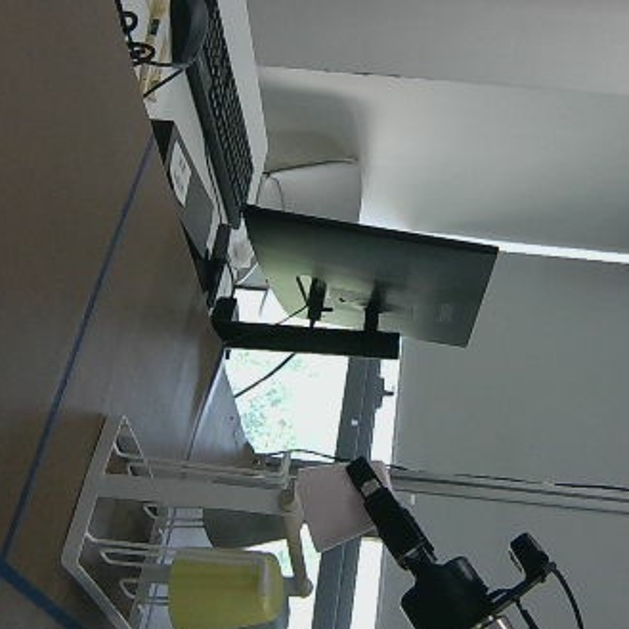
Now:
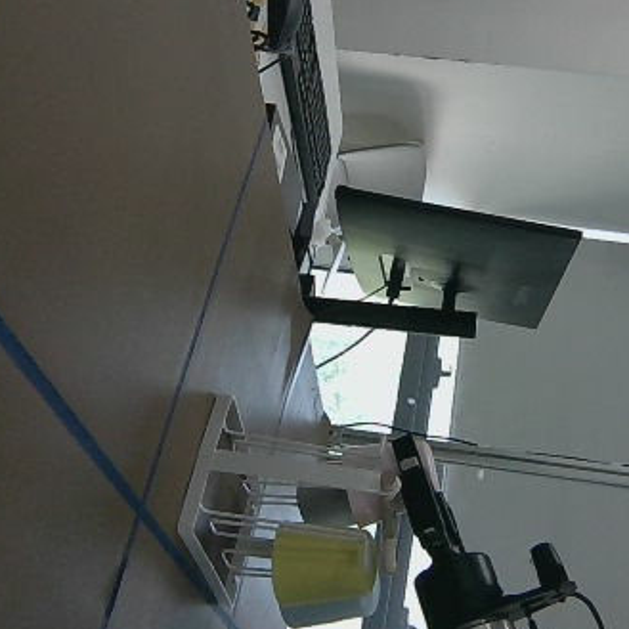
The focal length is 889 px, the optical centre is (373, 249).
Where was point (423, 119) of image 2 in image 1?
[356, 135]
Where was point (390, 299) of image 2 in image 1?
[312, 321]
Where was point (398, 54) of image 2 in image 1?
[328, 70]
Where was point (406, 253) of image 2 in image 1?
[324, 273]
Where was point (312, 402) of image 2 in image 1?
[230, 427]
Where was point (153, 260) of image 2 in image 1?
[3, 291]
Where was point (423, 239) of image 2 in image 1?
[340, 259]
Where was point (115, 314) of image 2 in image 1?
out of view
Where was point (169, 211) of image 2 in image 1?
[22, 236]
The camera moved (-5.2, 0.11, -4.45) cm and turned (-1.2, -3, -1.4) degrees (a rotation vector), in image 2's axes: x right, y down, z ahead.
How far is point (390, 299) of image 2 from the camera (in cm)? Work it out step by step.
Match in image 1: (312, 321)
Lens distortion: small
With the camera's turn undone = (312, 321) rotated by (1.2, 3, 1.4) degrees = (357, 301)
Disparity in x = 357 − 390 = -33 px
Pixels from centre = 357 − 373 = -16 px
Depth = (focal length × move right − pixels from centre × move ahead) / disparity = (889 × (-5.2) − (-16) × (-4.45)) / (-33) = (-4622.8 − 71.2) / (-33) = -4694 / (-33) = 142.2 cm
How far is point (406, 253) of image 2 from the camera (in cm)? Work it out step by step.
Match in image 1: (324, 273)
Lens distortion: small
With the camera's turn undone = (324, 273) rotated by (1.2, 3, 1.4) degrees = (370, 254)
Disparity in x = 370 − 406 = -36 px
Pixels from centre = 370 − 373 = -3 px
Depth = (focal length × move right − pixels from centre × move ahead) / disparity = (889 × (-5.2) − (-3) × (-4.45)) / (-36) = (-4622.8 − 13.35) / (-36) = -4636.15 / (-36) = 128.8 cm
